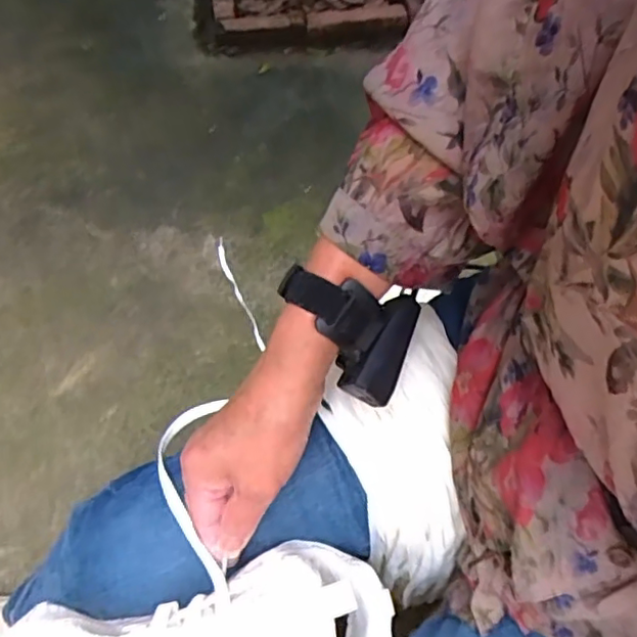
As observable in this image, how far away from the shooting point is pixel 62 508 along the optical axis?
86.4 centimetres

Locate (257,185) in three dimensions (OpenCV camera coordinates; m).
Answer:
(-0.115, -0.256, 1.159)

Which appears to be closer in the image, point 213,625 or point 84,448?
point 213,625

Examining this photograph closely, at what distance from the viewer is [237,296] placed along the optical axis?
102.0 centimetres

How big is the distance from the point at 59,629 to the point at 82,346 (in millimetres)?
694

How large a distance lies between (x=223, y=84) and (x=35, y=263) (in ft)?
1.796

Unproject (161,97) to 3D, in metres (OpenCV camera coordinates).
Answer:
(-0.333, -0.473, 1.294)

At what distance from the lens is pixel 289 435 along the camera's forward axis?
350 mm

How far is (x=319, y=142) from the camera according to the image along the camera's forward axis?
1.191 metres

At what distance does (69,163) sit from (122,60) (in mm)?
326

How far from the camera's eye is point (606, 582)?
0.312m

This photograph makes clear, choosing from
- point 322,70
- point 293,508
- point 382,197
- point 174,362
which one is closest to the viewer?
point 382,197

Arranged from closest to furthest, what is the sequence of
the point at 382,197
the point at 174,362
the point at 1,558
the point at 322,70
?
the point at 382,197 → the point at 1,558 → the point at 174,362 → the point at 322,70

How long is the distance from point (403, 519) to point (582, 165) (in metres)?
0.286

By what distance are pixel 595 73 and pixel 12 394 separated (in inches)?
35.37

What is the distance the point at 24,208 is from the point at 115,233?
17.0cm

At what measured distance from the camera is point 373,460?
1.395 ft

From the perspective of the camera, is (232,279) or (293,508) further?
(232,279)

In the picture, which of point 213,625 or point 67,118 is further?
point 67,118

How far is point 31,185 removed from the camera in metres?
1.141

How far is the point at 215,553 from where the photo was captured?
0.382 metres

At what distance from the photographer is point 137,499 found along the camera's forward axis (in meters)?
0.435

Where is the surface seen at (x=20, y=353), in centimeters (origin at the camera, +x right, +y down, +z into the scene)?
(-43.3, 4.6, 94.7)
